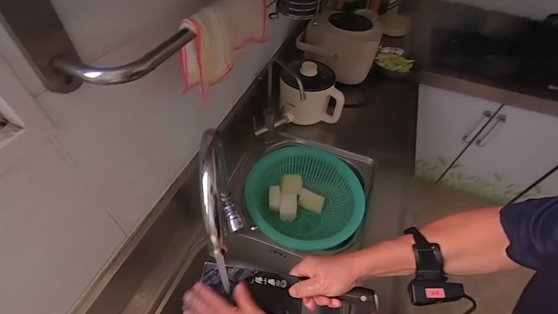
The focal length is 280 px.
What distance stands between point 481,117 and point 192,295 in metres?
1.287

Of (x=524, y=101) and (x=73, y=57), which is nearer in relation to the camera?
(x=73, y=57)

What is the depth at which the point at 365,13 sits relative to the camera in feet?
4.045

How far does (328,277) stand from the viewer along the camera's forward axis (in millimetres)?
425

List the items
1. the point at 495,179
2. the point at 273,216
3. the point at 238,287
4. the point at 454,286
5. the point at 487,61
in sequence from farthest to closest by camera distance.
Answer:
the point at 495,179 → the point at 487,61 → the point at 273,216 → the point at 238,287 → the point at 454,286

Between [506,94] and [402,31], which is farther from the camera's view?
[402,31]

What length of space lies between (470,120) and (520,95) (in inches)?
7.21

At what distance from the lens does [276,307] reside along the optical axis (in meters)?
0.459

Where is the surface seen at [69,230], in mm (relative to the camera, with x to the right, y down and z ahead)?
(-344, 120, 451)

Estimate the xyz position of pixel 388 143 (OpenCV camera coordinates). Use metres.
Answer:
(0.534, -0.066, 1.341)

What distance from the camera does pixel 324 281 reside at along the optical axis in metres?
0.425

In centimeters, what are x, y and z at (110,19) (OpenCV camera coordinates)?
(-20.0, -16.3, 32.7)

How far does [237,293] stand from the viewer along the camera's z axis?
0.455 meters

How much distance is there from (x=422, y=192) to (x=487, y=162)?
1.071ft

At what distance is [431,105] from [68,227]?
1.284 m

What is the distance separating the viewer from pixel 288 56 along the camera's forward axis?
1.001 meters

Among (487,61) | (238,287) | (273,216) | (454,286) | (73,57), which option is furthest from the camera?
(487,61)

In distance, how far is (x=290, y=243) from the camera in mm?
646

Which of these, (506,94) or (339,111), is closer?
(339,111)

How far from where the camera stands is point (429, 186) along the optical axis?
1.459 metres

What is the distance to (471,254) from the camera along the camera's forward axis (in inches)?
15.33

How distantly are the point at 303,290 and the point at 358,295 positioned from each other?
87mm

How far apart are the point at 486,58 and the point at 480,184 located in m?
0.596
